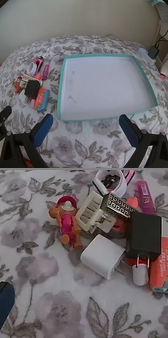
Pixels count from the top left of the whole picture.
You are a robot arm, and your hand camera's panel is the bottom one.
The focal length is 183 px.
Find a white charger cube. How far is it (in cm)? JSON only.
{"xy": [102, 256], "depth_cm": 21.6}
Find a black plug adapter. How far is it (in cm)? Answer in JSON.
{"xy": [143, 236], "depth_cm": 20.0}
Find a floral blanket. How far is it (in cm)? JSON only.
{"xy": [61, 324], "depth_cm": 19.6}
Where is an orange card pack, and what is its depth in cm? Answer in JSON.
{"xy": [167, 265], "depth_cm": 20.2}
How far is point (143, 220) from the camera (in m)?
0.210
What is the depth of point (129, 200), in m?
0.270
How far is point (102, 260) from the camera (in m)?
0.213
